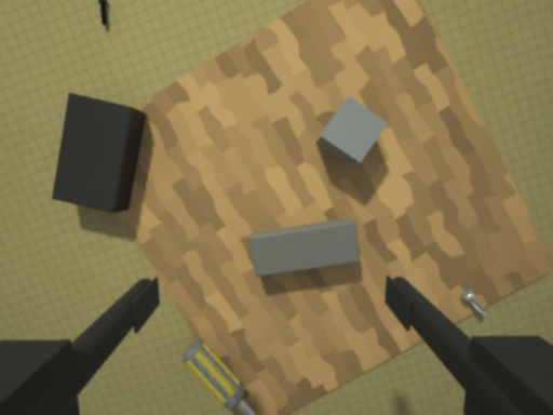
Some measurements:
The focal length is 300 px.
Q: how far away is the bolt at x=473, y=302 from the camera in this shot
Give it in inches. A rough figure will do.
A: approx. 10in
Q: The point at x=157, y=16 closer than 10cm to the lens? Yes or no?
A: no
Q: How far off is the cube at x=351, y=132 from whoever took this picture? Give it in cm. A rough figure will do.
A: approx. 21cm
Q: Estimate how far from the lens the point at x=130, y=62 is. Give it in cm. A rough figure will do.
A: approx. 24cm
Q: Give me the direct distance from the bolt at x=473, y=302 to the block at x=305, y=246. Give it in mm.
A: approx. 150mm
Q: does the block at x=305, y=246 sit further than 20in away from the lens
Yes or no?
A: no
